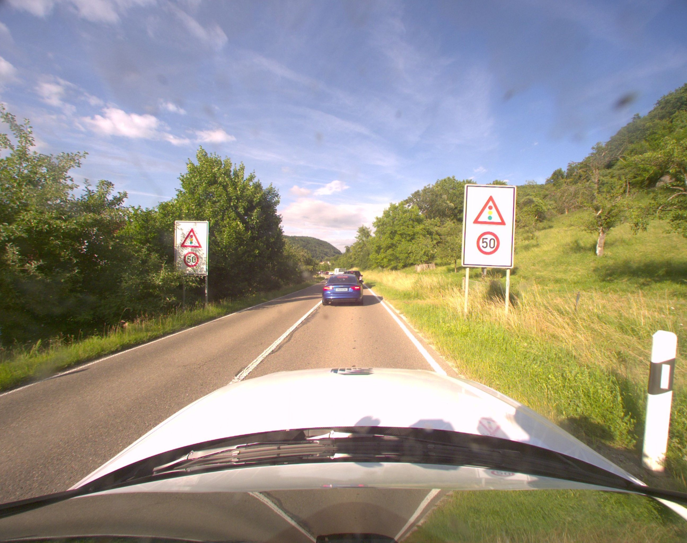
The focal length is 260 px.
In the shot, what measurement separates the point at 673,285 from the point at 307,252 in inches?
1558

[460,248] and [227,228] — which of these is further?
[227,228]

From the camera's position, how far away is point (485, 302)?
9391mm

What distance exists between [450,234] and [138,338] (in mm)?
26212

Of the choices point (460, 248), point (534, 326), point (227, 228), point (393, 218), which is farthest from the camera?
point (393, 218)

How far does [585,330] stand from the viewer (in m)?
4.98

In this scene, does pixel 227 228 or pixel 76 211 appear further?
pixel 227 228

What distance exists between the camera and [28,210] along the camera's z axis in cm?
697

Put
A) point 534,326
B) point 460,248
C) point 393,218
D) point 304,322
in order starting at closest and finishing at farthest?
1. point 534,326
2. point 460,248
3. point 304,322
4. point 393,218

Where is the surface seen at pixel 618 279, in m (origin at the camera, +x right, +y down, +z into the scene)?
(12.89, 0.45, 12.28)

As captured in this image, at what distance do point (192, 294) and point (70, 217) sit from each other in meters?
5.60

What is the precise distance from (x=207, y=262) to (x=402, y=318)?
291 inches

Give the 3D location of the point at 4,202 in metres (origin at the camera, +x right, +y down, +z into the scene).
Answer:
(-9.25, -1.78, 6.92)

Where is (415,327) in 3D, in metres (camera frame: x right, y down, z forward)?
(1.78, 1.50, 6.78)

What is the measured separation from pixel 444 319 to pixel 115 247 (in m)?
10.2

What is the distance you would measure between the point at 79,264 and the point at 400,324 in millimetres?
10815

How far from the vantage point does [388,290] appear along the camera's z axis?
17.4m

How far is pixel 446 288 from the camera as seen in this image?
1449 centimetres

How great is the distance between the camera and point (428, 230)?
51.8 meters

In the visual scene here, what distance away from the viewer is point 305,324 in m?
7.30

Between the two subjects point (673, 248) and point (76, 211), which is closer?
point (76, 211)

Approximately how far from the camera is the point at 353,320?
7.84 metres

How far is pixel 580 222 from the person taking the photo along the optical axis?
18.5 m
